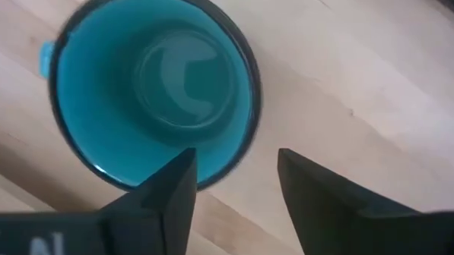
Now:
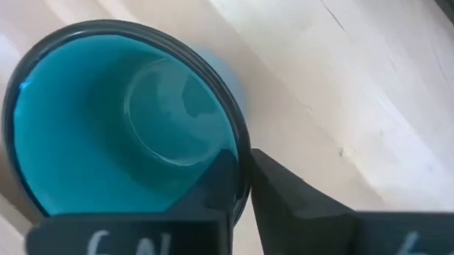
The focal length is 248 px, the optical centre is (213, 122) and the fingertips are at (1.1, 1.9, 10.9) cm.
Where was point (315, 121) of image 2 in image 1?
[322, 91]
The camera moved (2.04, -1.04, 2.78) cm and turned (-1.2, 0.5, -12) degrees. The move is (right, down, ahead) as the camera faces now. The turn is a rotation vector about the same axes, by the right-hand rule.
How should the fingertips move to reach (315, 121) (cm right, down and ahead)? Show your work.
In image 1: (322, 91)
Lens distortion: small
With the camera's turn undone = (322, 91) rotated by (1.2, -0.5, 12) degrees = (324, 109)
Parallax in y = 109 - 121 = -12 px
Pixels from centre = 109 - 122 = -13 px
Depth = (focal length · move down - pixels from centre · move ahead) / parallax = (248 · (-1.04) - (-13) · 2.78) / (-12) = (-257.92 - (-36.14)) / (-12) = -221.78 / (-12) = 18.5 cm
Right of the camera = (x - centre x) · depth / focal length = (315 - 213) · 18.5 / 248 = 7.6 cm
Down from the camera = (y - centre y) · depth / focal length = (121 - 122) · 18.5 / 248 = -0.1 cm
From the fingertips = (right, down, depth) - fingertips = (7.6, -0.1, 18.5) - (1.1, 1.9, 10.9) = (6.5, -2.0, 7.6) cm
Between the fingers? no
